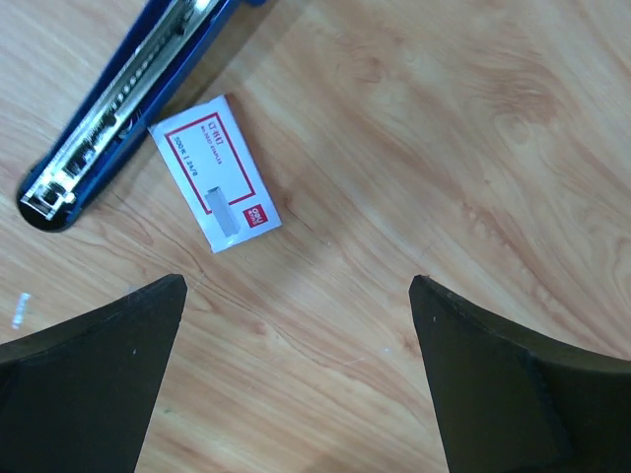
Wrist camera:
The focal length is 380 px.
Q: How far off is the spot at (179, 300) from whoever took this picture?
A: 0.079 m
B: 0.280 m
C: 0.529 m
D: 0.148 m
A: D: 0.148 m
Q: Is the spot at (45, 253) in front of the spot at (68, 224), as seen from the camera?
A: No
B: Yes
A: A: No
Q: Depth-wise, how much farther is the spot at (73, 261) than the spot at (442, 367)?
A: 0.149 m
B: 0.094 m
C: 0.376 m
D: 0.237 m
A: B: 0.094 m
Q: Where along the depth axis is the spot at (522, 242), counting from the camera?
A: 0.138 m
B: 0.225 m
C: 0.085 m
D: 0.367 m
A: B: 0.225 m
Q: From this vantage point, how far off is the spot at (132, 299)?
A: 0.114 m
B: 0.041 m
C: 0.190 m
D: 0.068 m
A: A: 0.114 m
